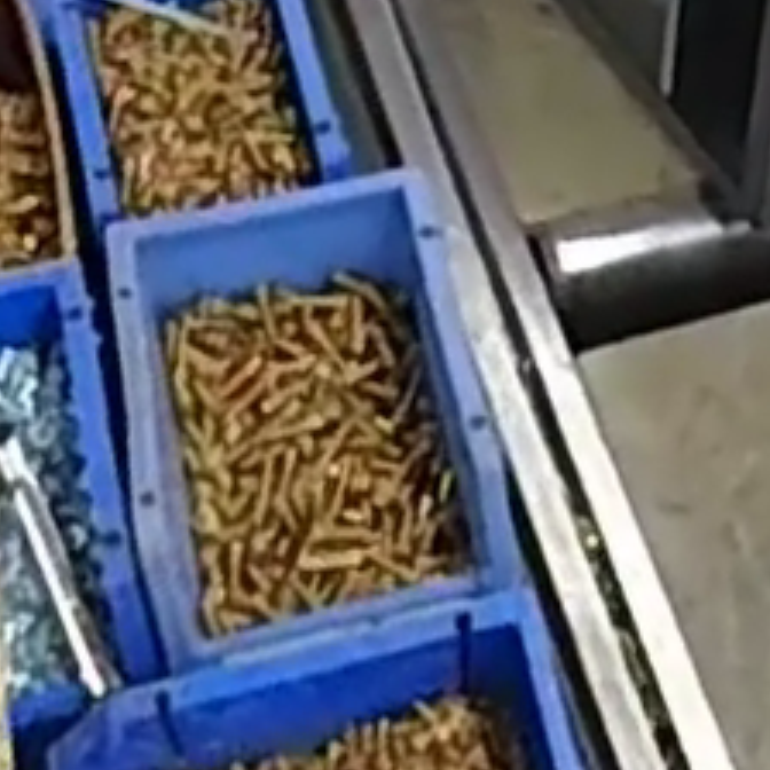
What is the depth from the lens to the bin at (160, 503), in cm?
70.5
